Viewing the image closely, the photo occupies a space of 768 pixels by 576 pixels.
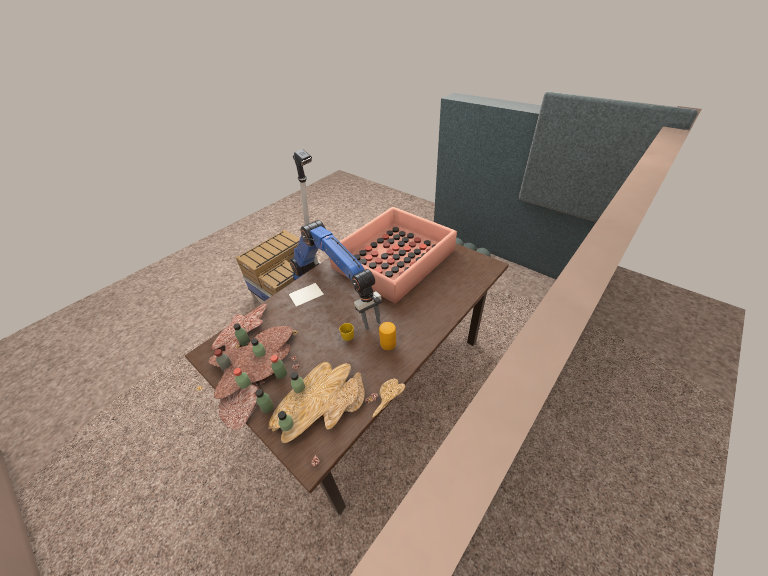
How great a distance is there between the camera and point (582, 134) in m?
2.244

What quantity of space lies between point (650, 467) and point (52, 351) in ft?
13.949

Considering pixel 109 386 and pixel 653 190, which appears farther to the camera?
pixel 109 386

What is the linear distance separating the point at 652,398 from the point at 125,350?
381.6 centimetres

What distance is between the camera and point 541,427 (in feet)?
6.799

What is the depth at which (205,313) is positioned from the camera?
293.2 cm

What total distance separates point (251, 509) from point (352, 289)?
4.305 ft

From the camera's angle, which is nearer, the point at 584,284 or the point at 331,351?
the point at 584,284

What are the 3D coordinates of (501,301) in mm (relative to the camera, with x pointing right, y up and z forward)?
(996, -114, 2861)

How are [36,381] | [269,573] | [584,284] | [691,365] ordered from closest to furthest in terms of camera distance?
[584,284] < [269,573] < [691,365] < [36,381]

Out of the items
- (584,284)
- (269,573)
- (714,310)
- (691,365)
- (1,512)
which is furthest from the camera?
(714,310)

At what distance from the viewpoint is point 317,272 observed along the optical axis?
82.29 inches

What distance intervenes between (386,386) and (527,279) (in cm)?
208.6

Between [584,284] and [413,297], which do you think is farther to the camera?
[413,297]

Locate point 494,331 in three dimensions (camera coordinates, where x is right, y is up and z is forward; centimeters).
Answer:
(86.1, -33.9, 263.2)

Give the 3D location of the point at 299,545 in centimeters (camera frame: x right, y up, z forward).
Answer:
(-42.6, -129.8, 170.2)

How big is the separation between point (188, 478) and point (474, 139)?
10.227ft

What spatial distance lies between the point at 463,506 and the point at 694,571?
181.9cm

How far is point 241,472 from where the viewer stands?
196.9cm

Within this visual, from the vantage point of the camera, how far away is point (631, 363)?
236.6cm

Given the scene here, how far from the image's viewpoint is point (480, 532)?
1704 millimetres

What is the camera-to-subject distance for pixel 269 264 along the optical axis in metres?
2.699

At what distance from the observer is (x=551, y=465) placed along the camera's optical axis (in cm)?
191.4
